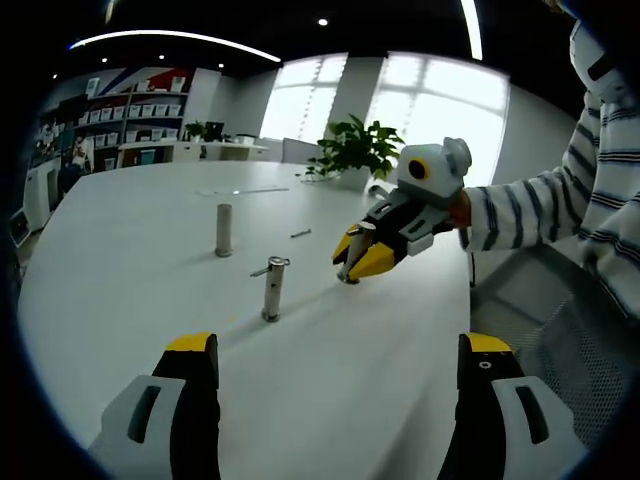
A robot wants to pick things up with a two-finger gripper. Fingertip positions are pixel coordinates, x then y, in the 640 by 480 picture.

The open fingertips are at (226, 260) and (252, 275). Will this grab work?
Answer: No

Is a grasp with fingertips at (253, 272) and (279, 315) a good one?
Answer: Yes

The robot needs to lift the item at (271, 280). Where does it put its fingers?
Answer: [[252, 284], [286, 303]]

